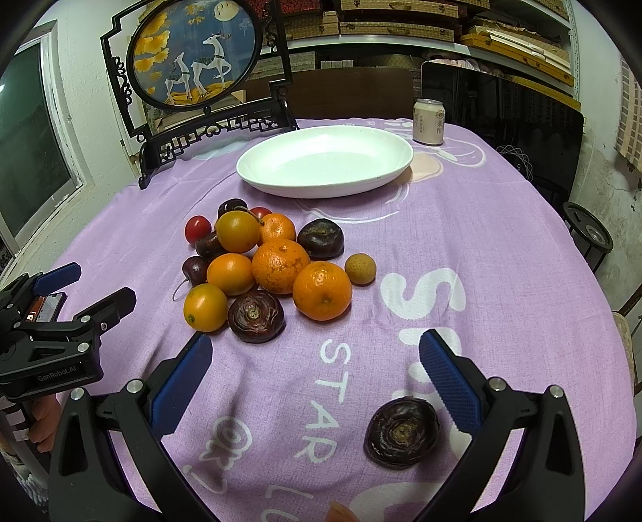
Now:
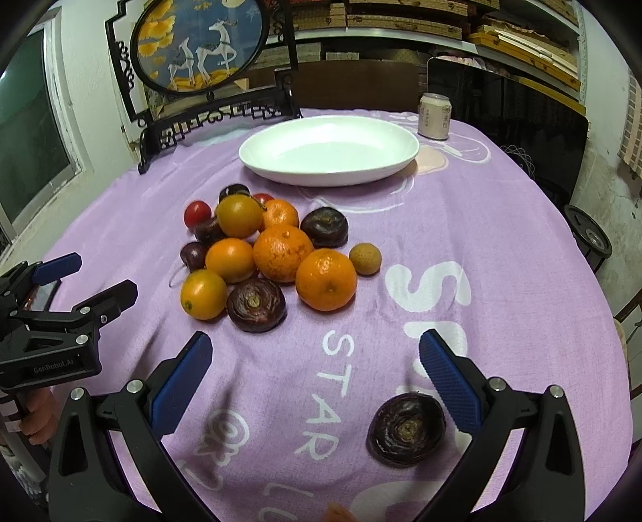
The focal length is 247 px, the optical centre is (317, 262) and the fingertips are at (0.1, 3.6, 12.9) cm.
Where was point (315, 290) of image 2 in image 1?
[311, 301]
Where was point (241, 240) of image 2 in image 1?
[240, 254]
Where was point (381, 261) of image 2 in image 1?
[376, 270]
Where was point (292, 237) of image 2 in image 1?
[288, 251]
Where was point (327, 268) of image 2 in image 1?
[322, 280]
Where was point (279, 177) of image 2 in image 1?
[276, 190]
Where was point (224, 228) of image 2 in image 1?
[223, 243]
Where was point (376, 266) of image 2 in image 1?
[371, 276]
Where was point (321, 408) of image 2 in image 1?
[319, 414]
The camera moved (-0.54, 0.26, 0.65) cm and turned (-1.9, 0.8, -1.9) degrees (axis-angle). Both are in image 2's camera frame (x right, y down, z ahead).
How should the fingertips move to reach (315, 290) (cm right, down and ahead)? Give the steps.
Same point in image 1: (311, 301)
Lens distortion: small
Without the rotation = (311, 301) rotated by (1.9, -0.8, 1.9) degrees = (306, 292)
Shift in x = 306 − 315 = -9 px, too small to triangulate
Depth ≈ 15.2 cm
Right of the camera = (x − centre x) × depth ÷ focal length = (315 − 317) × 15.2 ÷ 247 = -0.1 cm
Down from the camera = (y − centre y) × depth ÷ focal length = (290 − 262) × 15.2 ÷ 247 = 1.7 cm
Offset = (right, down, depth) − fingertips = (-0.1, 1.7, 15.2) − (0.1, 3.6, 12.9) = (-0.2, -1.9, 2.3) cm
Between the fingers? no
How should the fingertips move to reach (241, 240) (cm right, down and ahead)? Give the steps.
Same point in image 1: (240, 254)
Lens distortion: small
Without the rotation = (240, 254) rotated by (1.9, -0.8, 1.9) degrees = (237, 243)
Shift in x = 237 − 241 = -4 px, too small to triangulate
Depth ≈ 18.5 cm
Right of the camera ≈ -5.9 cm
Down from the camera ≈ -1.7 cm
Offset = (right, down, depth) − fingertips = (-5.9, -1.7, 18.5) − (0.1, 3.6, 12.9) = (-6.0, -5.3, 5.6) cm
Between the fingers? no
